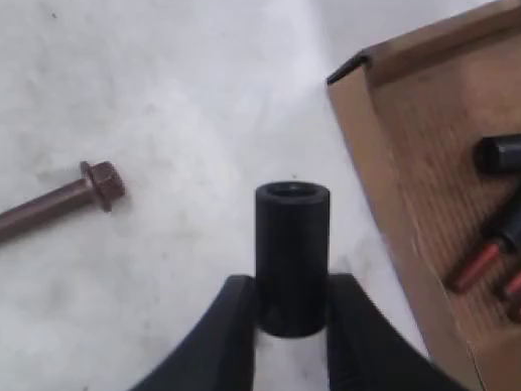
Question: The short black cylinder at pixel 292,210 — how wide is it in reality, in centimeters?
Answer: about 1.7 cm

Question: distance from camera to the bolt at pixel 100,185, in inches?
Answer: about 6.9 in

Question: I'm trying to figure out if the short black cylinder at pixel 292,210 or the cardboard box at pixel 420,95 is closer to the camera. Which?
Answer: the short black cylinder

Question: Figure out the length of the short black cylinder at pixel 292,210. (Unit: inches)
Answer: about 1.4 in

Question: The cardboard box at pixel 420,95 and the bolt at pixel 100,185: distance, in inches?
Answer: about 5.6 in

